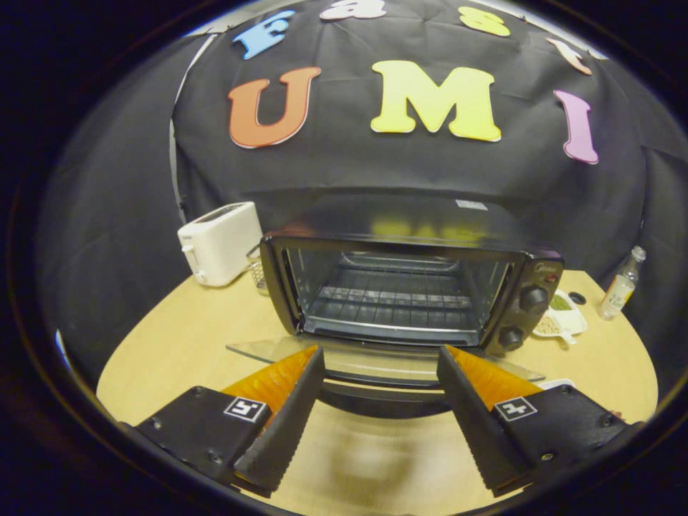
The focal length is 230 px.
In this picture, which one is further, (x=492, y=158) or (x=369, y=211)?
(x=492, y=158)

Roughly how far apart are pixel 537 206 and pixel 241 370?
83.8 cm

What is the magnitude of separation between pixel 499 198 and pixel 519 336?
1.557 feet

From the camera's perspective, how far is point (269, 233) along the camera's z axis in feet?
0.826

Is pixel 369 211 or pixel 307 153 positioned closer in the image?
pixel 369 211

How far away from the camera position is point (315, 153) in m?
0.568

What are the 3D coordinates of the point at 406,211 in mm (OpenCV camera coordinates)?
(87, -76, 310)

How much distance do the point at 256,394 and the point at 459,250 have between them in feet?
0.673

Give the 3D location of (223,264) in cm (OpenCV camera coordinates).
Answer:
(-27.8, 1.4, 47.5)

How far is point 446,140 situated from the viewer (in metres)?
0.485

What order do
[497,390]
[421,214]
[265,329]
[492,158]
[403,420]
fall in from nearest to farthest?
[497,390] → [403,420] → [421,214] → [265,329] → [492,158]

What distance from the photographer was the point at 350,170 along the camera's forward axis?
572 mm

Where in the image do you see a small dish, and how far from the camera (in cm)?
(560,319), 27.6 cm

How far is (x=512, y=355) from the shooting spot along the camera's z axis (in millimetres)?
259

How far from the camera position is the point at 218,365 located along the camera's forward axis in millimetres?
286

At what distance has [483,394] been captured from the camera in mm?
71

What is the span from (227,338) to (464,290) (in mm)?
430

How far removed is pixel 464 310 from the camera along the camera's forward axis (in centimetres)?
31.1
